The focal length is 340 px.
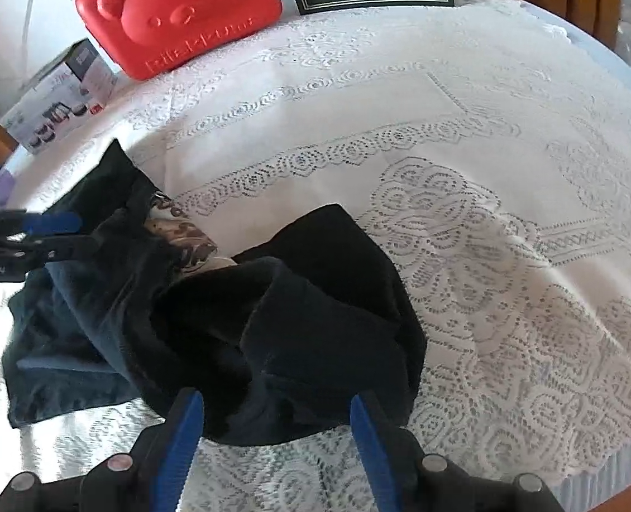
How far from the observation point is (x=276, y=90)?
386mm

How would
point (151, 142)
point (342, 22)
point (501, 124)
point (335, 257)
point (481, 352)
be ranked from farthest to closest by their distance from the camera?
point (342, 22) > point (151, 142) > point (501, 124) > point (335, 257) > point (481, 352)

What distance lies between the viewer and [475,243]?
0.759ft

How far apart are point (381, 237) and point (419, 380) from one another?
105 millimetres

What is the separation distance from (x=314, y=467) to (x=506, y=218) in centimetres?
22.1

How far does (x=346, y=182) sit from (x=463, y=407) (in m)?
0.19

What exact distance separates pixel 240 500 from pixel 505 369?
0.18 m

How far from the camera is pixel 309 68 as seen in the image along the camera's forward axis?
401mm

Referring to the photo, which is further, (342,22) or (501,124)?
(342,22)

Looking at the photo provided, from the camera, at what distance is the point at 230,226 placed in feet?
0.93

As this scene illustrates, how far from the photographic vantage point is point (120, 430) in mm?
209

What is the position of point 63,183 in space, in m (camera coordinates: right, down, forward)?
(-0.381, -0.131, 0.425)

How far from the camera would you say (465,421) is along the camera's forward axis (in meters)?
0.17

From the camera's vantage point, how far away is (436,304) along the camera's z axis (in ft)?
0.70

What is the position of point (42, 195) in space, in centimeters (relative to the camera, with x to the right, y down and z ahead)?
(-44.2, -12.3, 43.5)

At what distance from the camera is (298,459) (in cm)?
17.8

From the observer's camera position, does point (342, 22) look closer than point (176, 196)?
No

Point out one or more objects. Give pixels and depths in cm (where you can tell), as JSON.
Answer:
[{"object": "lace tablecloth", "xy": [469, 167]}, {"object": "printed box", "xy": [62, 94], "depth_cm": 48.5}, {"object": "dark garment", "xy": [251, 316]}]
